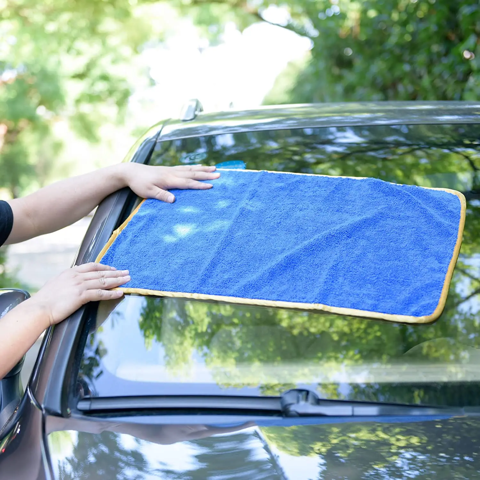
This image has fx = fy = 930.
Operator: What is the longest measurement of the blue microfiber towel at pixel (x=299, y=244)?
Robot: ~0.60 m
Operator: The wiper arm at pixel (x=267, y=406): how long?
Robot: ~0.61 m
